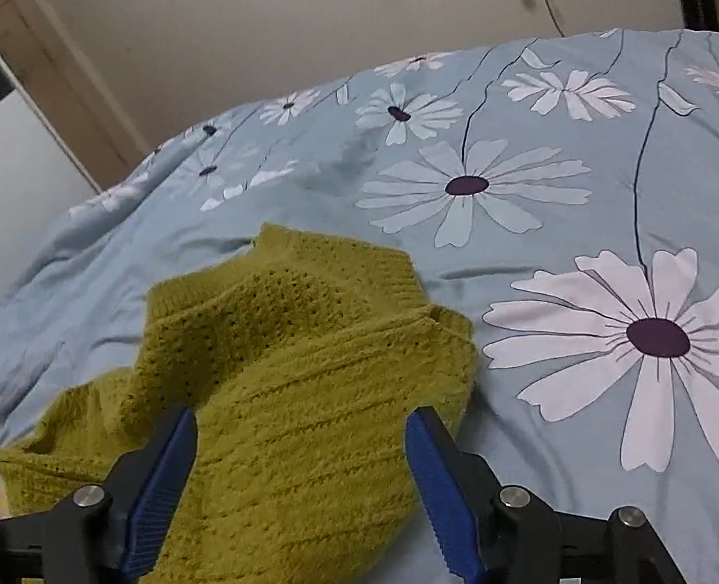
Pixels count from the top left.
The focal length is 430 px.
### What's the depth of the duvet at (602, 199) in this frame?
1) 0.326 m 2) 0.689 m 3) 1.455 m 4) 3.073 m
1

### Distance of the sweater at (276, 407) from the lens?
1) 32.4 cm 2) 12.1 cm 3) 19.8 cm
3

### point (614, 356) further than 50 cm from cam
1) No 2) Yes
1

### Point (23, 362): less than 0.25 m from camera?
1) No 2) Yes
1

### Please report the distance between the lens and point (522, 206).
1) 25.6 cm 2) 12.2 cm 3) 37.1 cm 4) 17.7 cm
3

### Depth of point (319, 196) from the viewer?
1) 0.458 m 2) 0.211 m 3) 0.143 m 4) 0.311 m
1

